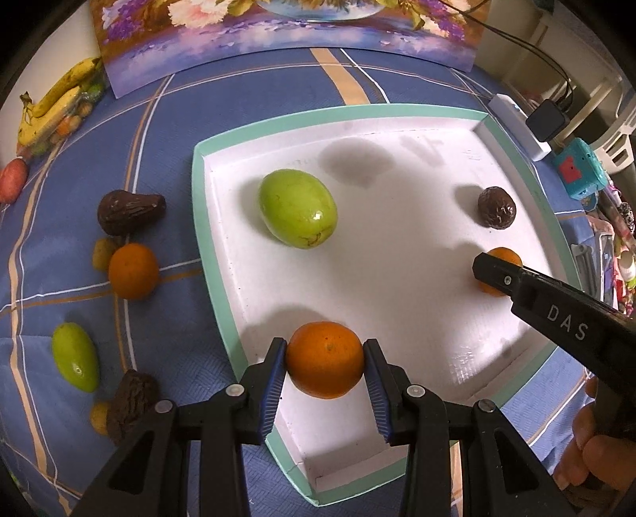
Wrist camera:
the blue checked cloth at column 158, row 119 range from camera (centimeters) = 16.1
d(the white tray at column 397, row 278, the blue checked cloth at column 158, row 119) (centimeters) = 26.1
nearest pick (the spot at pixel column 251, row 395, the spot at pixel column 296, row 115) = spot at pixel column 251, row 395
the white tray at column 397, row 278/the spot at pixel column 348, row 337 farther from lens = white tray at column 397, row 278
nearest pick (the spot at pixel column 304, row 86, the spot at pixel column 483, row 339) = spot at pixel column 483, row 339
the spot at pixel column 281, row 410 camera range (centimeters) = 12.0
